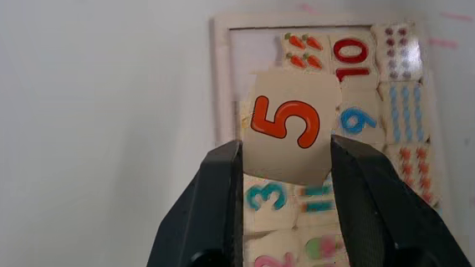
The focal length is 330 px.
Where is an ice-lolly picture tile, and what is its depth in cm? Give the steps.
Position in the image: (399, 60)
Edge pixels: (393, 24), (401, 80)
Apparent size = √((401 − 393)² + (80 − 24)²) = 57 px
True size ≈ 3.4 cm
Depth = focal length × true size / apparent size = 330 × 3.4 / 57 = 19.7 cm
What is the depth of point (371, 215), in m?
0.067
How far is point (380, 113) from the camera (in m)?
0.188
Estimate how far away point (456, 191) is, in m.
0.192
